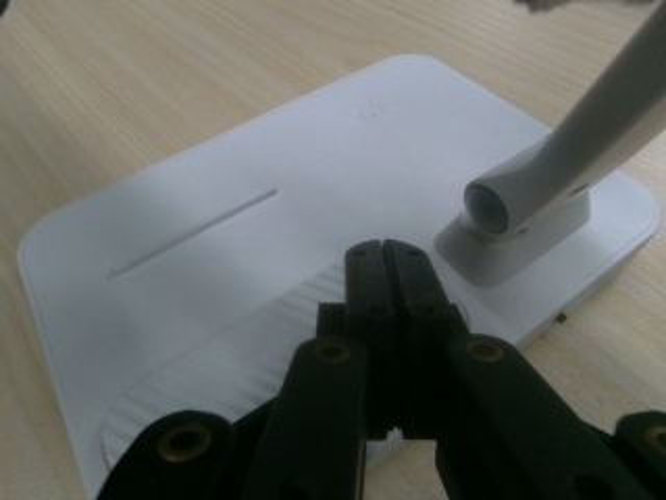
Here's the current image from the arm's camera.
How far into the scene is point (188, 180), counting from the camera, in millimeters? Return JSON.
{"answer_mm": 155}
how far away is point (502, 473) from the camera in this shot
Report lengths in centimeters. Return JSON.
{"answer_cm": 5.1}
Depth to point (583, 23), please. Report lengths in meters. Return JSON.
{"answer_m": 0.224}
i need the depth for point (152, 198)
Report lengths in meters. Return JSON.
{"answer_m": 0.150}
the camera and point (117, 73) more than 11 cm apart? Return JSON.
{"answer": true}
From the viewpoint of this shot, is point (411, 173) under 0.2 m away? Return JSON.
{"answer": true}
